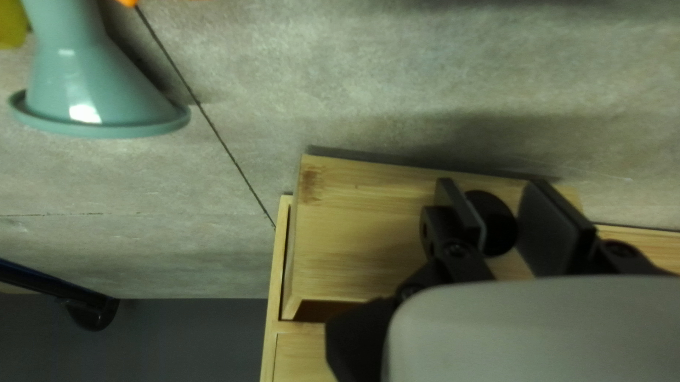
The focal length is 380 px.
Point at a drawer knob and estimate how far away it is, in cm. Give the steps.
Location: (495, 225)
Endpoints: (486, 192), (504, 253)
Span in the image = √((504 - 486)² + (253 - 192)²) = 64 px
Real span ≈ 2.8 cm
Depth = focal length × real span / span in the image = 380 × 2.8 / 64 = 16.6 cm
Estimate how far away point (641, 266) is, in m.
0.106
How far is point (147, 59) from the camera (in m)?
0.144
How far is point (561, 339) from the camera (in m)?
0.068
